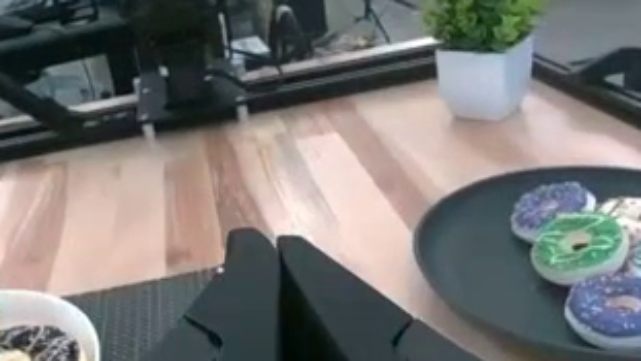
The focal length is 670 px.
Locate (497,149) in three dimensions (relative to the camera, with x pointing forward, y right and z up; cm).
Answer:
(59.9, 14.6, 2.7)

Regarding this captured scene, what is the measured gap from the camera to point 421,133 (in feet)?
2.146

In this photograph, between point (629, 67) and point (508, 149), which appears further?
point (629, 67)

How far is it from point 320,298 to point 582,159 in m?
0.517

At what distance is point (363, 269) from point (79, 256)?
217 millimetres

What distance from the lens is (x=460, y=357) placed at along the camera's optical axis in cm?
7.0

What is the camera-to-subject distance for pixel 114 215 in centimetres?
55.8

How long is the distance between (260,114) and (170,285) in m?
0.339

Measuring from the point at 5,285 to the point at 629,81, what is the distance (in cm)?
57.7

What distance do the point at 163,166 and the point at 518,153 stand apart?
32.1 cm

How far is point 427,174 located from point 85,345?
1.027 feet

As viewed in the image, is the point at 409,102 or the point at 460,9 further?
the point at 409,102

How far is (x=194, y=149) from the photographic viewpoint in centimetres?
68.4

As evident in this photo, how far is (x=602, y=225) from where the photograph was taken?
0.399 m

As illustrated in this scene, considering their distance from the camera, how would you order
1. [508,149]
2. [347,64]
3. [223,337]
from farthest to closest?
[347,64] > [508,149] > [223,337]

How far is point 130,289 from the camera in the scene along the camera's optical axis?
44.9cm

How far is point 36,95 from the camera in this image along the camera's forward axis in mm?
708

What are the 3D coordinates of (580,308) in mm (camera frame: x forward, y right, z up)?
(364, 127, -63)

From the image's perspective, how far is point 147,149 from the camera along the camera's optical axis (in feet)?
2.297

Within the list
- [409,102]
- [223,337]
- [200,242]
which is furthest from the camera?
[409,102]

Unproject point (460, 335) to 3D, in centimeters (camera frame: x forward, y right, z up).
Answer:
(38.2, 7.3, -8.2)

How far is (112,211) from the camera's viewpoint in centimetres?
56.7
